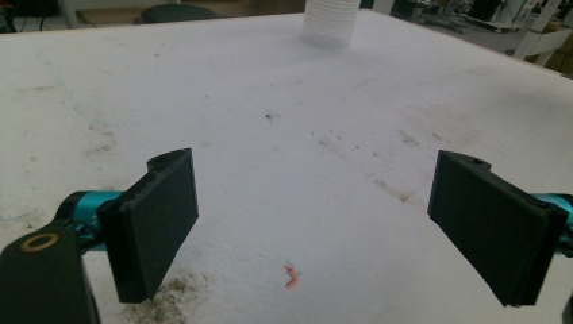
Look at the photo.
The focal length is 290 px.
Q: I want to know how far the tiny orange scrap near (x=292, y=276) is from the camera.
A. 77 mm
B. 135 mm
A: B.
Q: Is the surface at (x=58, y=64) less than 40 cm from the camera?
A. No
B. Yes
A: B.
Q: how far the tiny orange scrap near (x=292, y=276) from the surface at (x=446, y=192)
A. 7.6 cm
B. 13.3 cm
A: A.
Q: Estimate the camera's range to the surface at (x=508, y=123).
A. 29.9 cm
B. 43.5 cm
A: A.
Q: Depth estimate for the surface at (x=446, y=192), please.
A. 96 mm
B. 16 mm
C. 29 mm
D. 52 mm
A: A.
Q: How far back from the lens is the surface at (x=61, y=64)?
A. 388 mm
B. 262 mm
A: B.
